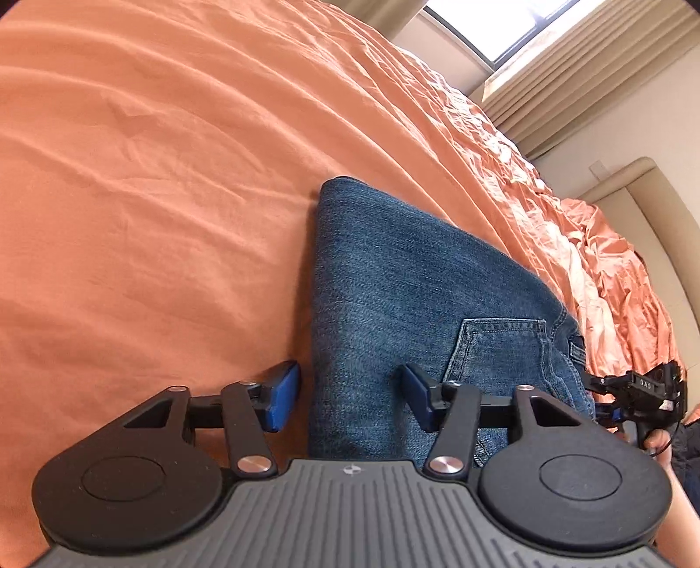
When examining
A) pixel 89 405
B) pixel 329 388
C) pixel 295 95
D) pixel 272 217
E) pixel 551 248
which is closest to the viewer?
pixel 89 405

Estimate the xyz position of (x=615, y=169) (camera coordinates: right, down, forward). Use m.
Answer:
(1.320, -0.618, 1.176)

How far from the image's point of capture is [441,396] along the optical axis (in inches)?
4.04

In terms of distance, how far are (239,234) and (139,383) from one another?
0.277 ft

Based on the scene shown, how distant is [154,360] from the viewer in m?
0.10

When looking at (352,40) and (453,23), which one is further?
(453,23)

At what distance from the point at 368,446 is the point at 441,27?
1.58m

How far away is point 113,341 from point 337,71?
30.8 cm

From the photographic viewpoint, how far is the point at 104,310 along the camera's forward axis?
9.1 centimetres

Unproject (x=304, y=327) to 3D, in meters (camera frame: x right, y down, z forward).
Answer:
(-0.024, 0.017, 0.151)

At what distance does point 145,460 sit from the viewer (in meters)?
0.05

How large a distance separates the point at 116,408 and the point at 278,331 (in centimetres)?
7.8

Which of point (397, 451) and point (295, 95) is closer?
point (397, 451)

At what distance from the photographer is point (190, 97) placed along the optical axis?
0.16m

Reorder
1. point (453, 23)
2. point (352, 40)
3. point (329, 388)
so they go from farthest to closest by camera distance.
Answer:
point (453, 23) → point (352, 40) → point (329, 388)

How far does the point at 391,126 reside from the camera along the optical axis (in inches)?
11.17

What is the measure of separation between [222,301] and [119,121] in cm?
11.6

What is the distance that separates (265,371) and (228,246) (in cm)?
5.9

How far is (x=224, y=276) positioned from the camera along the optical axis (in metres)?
0.13

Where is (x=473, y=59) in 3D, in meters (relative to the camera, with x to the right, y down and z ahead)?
(0.556, -1.102, 1.190)

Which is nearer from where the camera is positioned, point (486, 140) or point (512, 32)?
point (486, 140)

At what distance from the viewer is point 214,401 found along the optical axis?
8.8cm

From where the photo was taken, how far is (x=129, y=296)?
0.10 m
